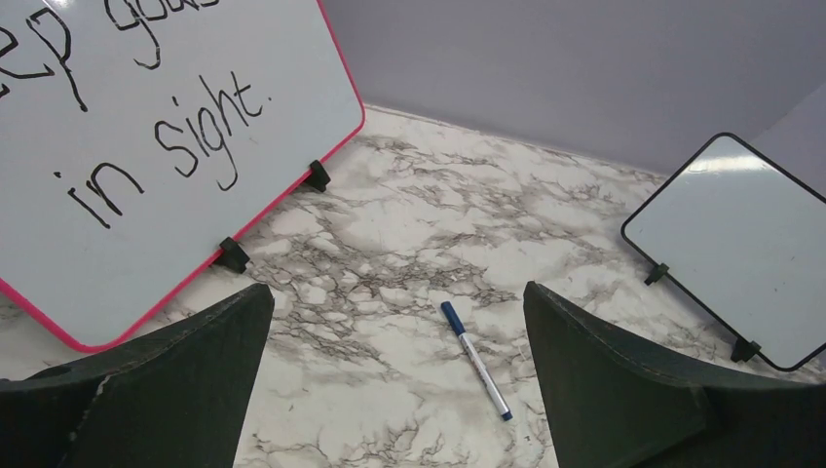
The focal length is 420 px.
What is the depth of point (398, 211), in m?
0.561
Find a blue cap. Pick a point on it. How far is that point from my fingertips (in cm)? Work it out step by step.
Where the fingertips would meet: at (396, 292), depth ≈ 14.9 cm
Blue cap: at (448, 311), depth ≈ 48.5 cm
Ahead = object depth - fingertip depth = 48.5 - 14.9 = 33.6 cm
Right of the fingertips ≈ 4.3 cm
Down from the fingertips ≈ 6.4 cm
Straight-line distance = √(ahead² + right² + down²) = √(33.6² + 4.3² + 6.4²) = 34.5 cm
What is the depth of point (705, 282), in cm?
61.9
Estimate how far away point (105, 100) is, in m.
0.327
